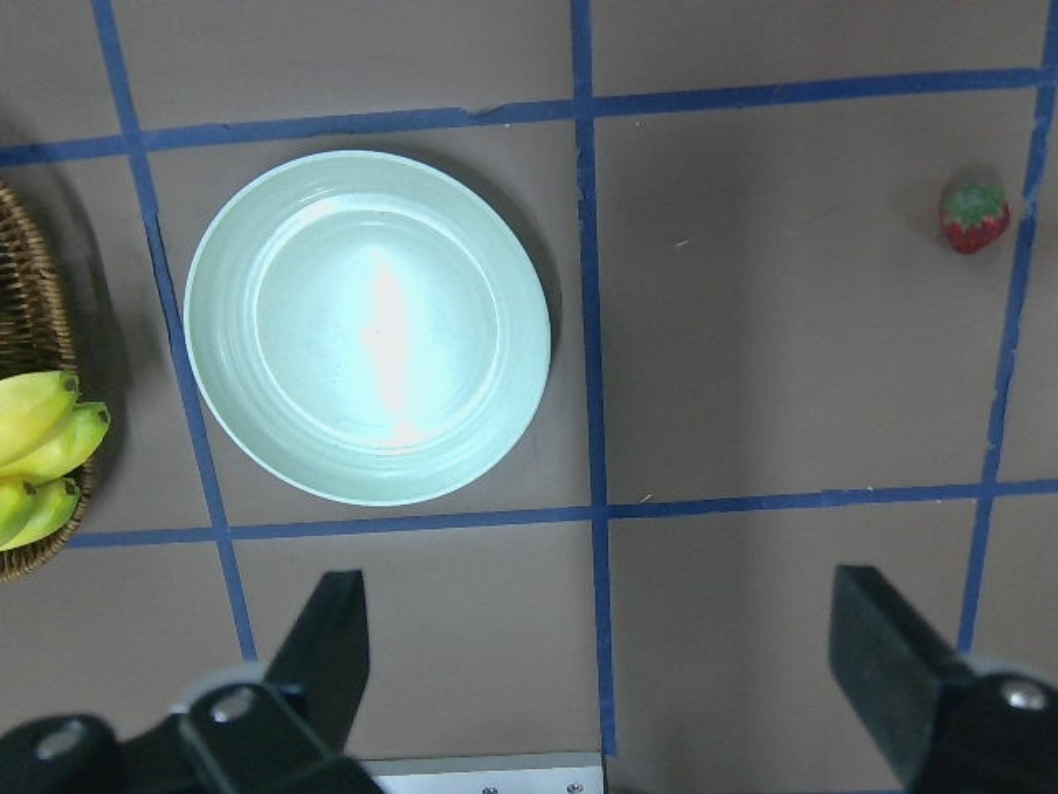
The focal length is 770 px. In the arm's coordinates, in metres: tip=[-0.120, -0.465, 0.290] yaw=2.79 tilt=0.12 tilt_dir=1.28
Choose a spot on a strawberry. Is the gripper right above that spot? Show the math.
Strawberry: pixel (976, 214)
Where the gripper would land: (569, 296)
Error right in the image ≈ 0.206 m
Error up in the image ≈ 0.043 m
Image right, in the arm's axes = (cos(yaw), sin(yaw)) = (cos(2.79), sin(2.79)) = (-0.939, 0.344)
Image up, in the arm's axes = (-sin(yaw), cos(yaw)) = (-0.344, -0.939)
Move = error right × image right + error up × image up = 0.206 × (-0.939, 0.344) + 0.043 × (-0.344, -0.939) = (-0.208, 0.030) m
New position = tip + move = (-0.120, -0.465) + (-0.208, 0.030) = (-0.328, -0.435) m
Distance to move = √((-0.208)² + 0.030²) = 0.210 m
Lined up (within 0.02 m)? 0.210 ≥ 0.02, so no
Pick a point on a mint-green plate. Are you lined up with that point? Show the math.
Mint-green plate: pixel (366, 310)
Where the gripper would land: (569, 296)
Error right in the image ≈ -0.113 m
Error up in the image ≈ -0.004 m
Image right, in the arm's axes = (cos(yaw), sin(yaw)) = (cos(2.79), sin(2.79)) = (-0.939, 0.344)
Image up, in the arm's axes = (-sin(yaw), cos(yaw)) = (-0.344, -0.939)
Move = error right × image right + error up × image up = -0.113 × (-0.939, 0.344) + (-0.004) × (-0.344, -0.939) = (0.107, -0.035) m
New position = tip + move = (-0.120, -0.465) + (0.107, -0.035) = (-0.013, -0.500) m
Distance to move = √(0.107² + (-0.035)²) = 0.113 m
Lined up (within 0.02 m)? 0.113 ≥ 0.02, so no
